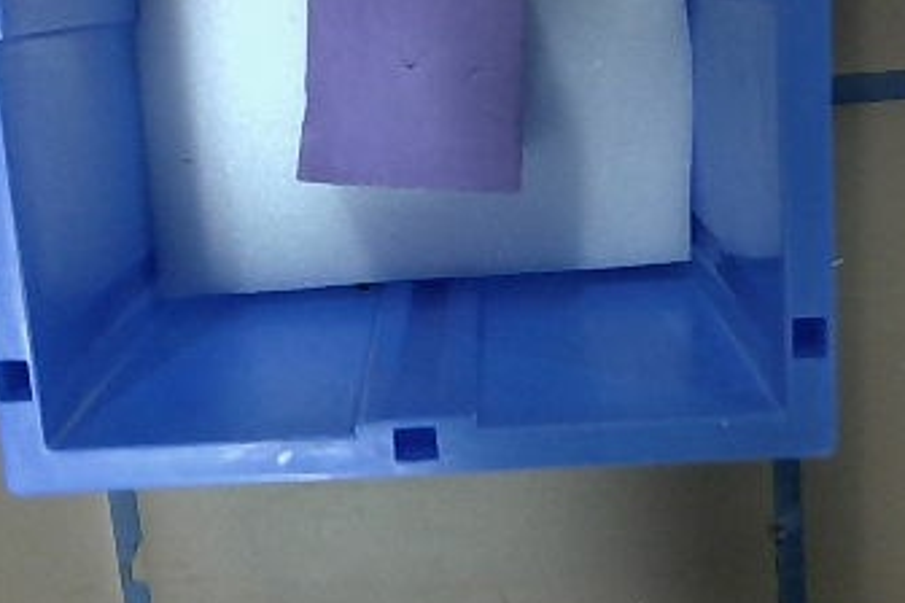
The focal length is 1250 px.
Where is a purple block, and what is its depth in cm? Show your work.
Pixel: (413, 74)
Edges: (305, 72), (523, 83)
Span in the image = √((523 - 305)² + (83 - 72)²) = 218 px
Physical span ≈ 5.9 cm
Distance from the camera = focal length · physical span / span in the image = 1250 · 5.9 / 218 = 33.8 cm
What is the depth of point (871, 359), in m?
0.438
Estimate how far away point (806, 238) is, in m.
0.292
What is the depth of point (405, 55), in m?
0.335
